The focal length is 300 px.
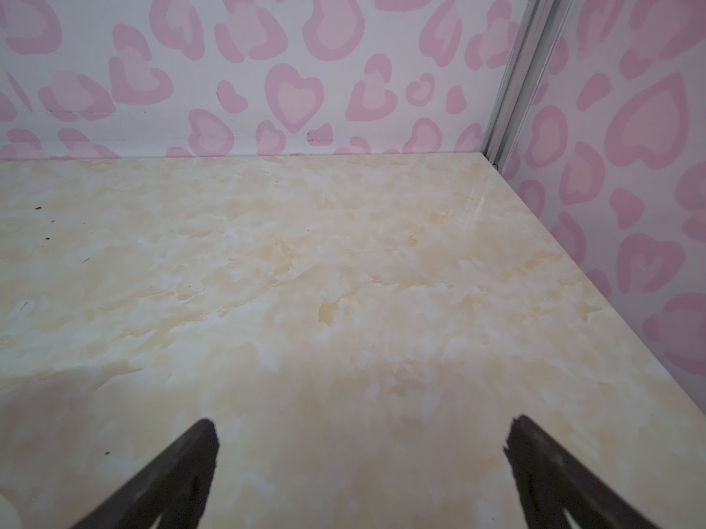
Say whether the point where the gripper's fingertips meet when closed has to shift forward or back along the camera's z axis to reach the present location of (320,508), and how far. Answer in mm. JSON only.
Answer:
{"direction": "forward", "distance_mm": 53}

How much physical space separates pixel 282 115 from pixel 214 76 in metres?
0.085

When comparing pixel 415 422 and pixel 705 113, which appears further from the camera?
pixel 705 113

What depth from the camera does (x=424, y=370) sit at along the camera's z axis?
203mm

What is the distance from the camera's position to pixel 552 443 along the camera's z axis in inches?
3.00

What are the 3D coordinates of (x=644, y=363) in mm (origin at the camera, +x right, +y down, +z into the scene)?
(214, 68, 211)

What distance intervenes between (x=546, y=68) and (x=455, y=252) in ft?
0.909

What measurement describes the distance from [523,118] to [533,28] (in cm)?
9.6

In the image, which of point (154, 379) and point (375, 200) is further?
point (375, 200)

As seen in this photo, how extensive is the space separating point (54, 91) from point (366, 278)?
0.418 metres

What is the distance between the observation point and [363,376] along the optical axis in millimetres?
198

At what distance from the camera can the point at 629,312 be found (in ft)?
0.939

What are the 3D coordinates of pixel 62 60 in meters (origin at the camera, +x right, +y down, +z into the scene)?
(-0.317, -0.210, 0.335)

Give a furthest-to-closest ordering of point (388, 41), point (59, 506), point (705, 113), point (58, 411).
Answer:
point (388, 41) > point (705, 113) > point (58, 411) > point (59, 506)

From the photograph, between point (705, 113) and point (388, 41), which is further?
point (388, 41)

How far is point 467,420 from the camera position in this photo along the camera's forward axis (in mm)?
182

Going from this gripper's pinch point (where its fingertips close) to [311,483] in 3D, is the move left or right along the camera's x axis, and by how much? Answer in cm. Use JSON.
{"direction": "left", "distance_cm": 2.3}

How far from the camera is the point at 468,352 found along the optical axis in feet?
0.701

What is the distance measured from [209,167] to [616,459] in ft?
1.459

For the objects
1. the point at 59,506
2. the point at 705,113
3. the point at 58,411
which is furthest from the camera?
the point at 705,113

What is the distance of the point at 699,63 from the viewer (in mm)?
226

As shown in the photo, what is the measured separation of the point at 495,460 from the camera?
167 mm

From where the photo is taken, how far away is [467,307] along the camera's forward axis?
0.240 metres

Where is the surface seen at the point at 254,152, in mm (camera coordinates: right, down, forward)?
(-137, -148, 422)

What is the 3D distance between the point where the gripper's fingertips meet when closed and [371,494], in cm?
8.5

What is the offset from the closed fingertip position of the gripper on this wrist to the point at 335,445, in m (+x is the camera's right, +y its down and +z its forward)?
(-0.011, 0.045, 0.073)

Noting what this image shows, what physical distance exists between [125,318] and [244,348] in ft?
0.307
